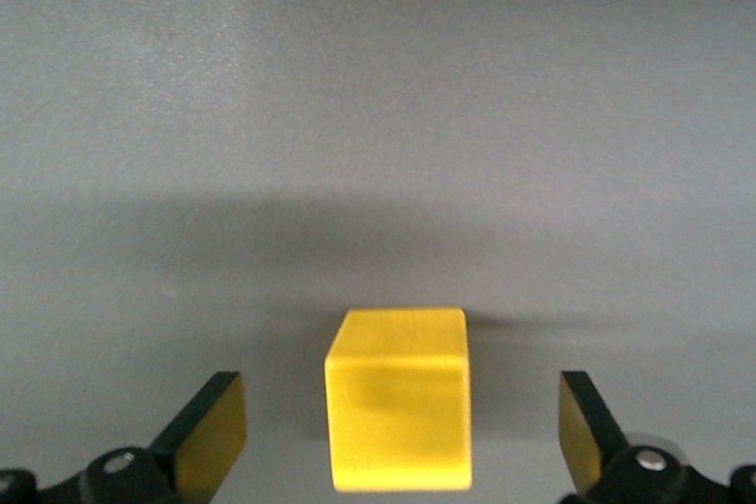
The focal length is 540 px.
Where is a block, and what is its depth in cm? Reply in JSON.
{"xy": [399, 406], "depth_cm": 17.2}
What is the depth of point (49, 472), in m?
0.233
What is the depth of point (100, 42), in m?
0.210
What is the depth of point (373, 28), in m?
0.209
